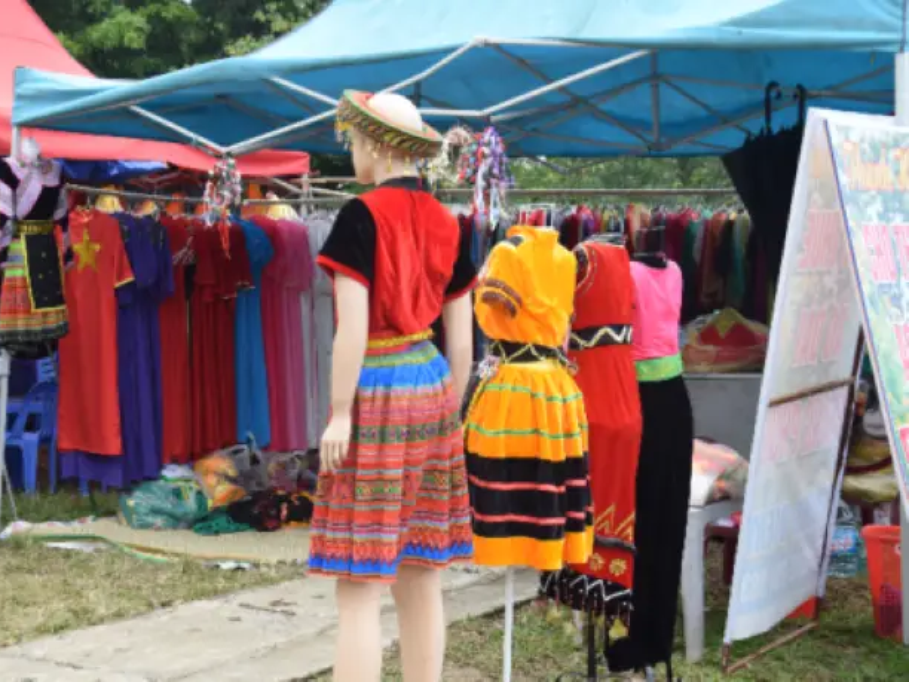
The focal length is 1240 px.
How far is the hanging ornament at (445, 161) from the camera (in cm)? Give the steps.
Opposite edges: (455, 126), (439, 187)
Physical size ≈ 21.7 cm
Apparent size = √((455 - 439)² + (187 - 126)²) = 63 px
Depth = focal length × physical size / apparent size = 1240 × 21.7 / 63 = 427.1 cm
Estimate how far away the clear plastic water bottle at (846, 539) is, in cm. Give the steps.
Opposite edges: (846, 503), (837, 577)
Physical size ≈ 31.9 cm
Apparent size = √((846 - 837)² + (577 - 503)²) = 75 px
Depth = focal length × physical size / apparent size = 1240 × 31.9 / 75 = 527.4 cm
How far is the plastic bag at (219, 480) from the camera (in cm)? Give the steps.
Opposite edges: (207, 454), (229, 504)
Physical size ≈ 29.3 cm
Apparent size = √((229 - 207)² + (504 - 454)²) = 55 px
Depth = focal length × physical size / apparent size = 1240 × 29.3 / 55 = 660.6 cm
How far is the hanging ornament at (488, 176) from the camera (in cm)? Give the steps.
Opposite edges: (475, 133), (495, 226)
Physical size ≈ 33.7 cm
Apparent size = √((495 - 475)² + (226 - 133)²) = 95 px
Depth = focal length × physical size / apparent size = 1240 × 33.7 / 95 = 439.9 cm
